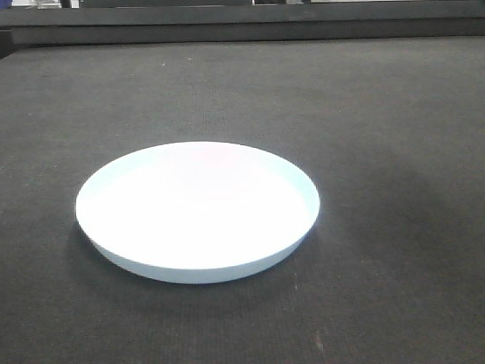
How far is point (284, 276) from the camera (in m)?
0.28
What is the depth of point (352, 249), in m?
0.30
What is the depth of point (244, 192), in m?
0.37
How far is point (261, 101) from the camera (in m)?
0.61
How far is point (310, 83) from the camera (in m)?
0.68
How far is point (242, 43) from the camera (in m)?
0.99
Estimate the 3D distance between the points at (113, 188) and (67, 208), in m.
0.04
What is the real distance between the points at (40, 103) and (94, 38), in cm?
44.4
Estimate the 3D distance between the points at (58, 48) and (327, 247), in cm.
88.6
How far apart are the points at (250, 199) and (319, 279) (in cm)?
9.9
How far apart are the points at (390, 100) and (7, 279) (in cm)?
53.1
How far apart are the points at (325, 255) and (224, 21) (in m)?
0.79
